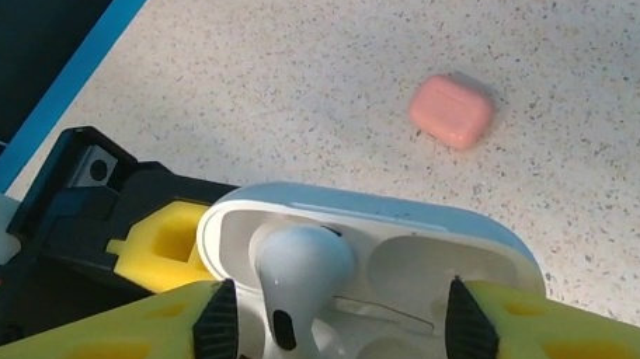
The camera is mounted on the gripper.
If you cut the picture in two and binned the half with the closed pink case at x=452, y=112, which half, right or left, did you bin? right
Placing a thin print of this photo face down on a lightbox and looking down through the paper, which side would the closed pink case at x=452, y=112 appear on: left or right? left
